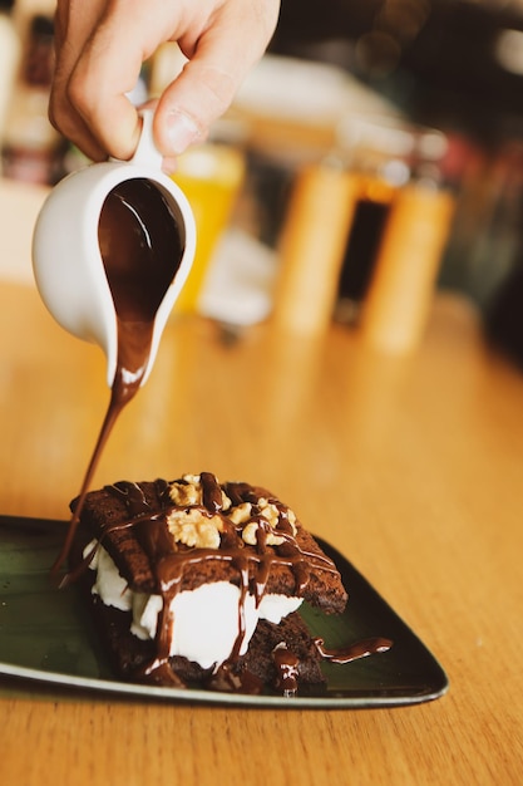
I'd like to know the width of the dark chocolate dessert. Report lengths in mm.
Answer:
Approx. 90 mm
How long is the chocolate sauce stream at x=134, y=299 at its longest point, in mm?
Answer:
Approx. 137 mm
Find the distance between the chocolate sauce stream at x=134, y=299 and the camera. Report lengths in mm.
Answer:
Approx. 466 mm
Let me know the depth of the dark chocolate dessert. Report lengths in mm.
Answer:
Approx. 427 mm
